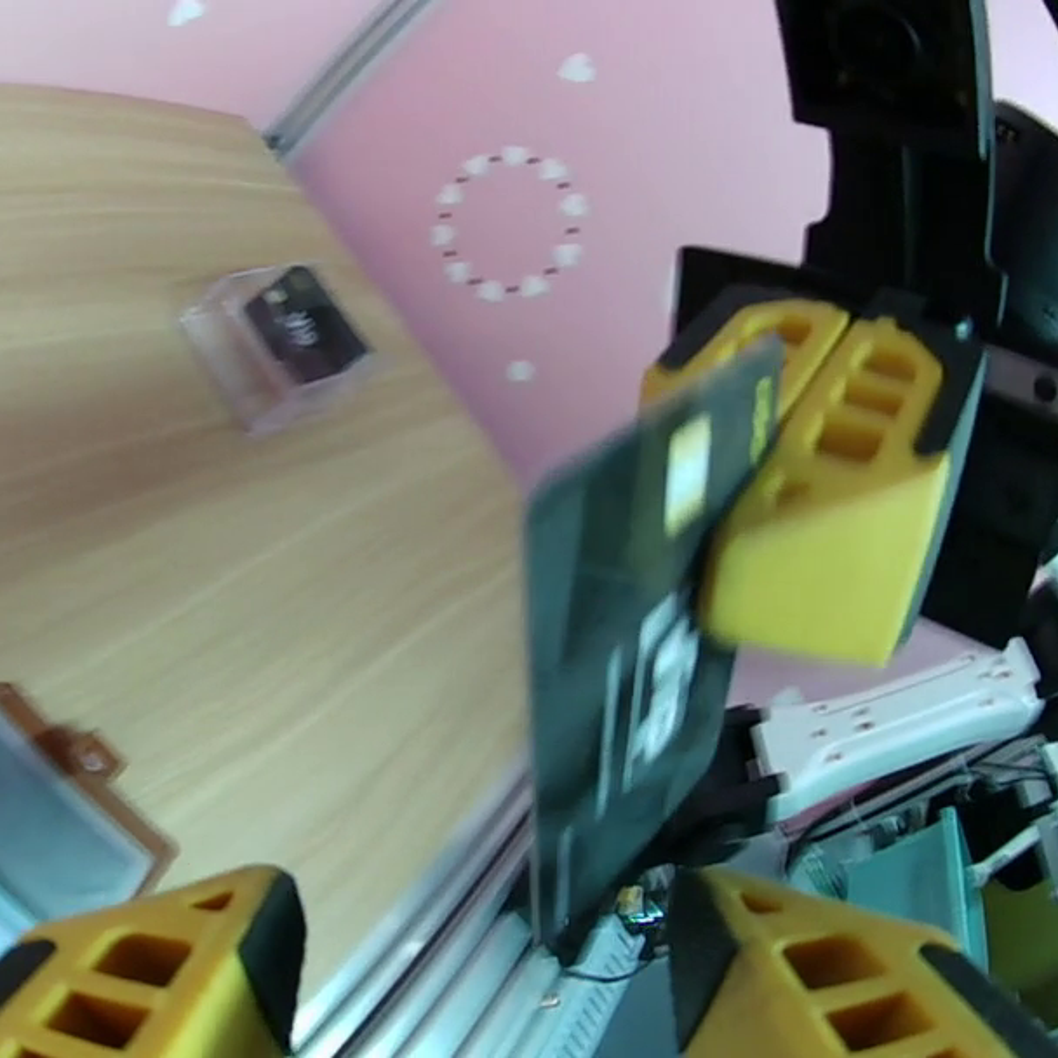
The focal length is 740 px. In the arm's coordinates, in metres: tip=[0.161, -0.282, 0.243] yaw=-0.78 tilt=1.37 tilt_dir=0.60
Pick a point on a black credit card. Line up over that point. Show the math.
Black credit card: pixel (308, 336)
Spot straight below the gripper: (62, 987)
Offset right in the image ~ 0.005 m
Offset up in the image ~ 0.414 m
Image right, in the arm's axes = (cos(yaw), sin(yaw)) = (cos(-0.78), sin(-0.78)) = (0.711, -0.703)
Image up, in the arm's axes = (-sin(yaw), cos(yaw)) = (0.703, 0.711)
Move = offset right * image right + offset up * image up = 0.005 * (0.711, -0.703) + 0.414 * (0.703, 0.711) = (0.295, 0.291) m
Goal = tip + move = (0.161, -0.282) + (0.295, 0.291) = (0.456, 0.009) m
Distance to move = sqrt(0.295**2 + 0.291**2) = 0.414 m
Already lined up (within 0.02 m)? 0.414 >= 0.02, so no
